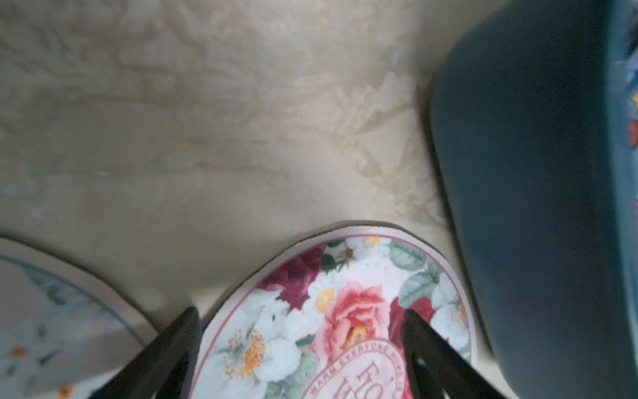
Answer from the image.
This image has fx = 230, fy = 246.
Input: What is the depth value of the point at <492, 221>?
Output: 10.1 cm.
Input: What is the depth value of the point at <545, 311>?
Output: 9.4 cm.
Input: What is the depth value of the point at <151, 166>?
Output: 7.8 cm.
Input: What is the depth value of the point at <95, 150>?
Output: 7.2 cm.
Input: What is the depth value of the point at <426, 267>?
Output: 12.8 cm.
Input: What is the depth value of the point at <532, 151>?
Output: 7.3 cm.
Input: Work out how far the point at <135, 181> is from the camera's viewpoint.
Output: 7.7 cm.
